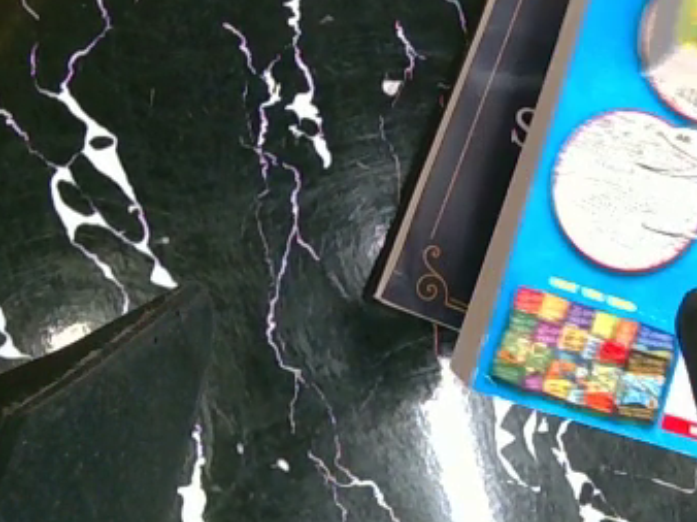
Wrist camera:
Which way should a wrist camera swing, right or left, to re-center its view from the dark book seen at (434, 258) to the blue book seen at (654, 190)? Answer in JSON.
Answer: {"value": "right"}
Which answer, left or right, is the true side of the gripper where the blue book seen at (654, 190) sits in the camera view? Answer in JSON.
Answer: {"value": "right"}
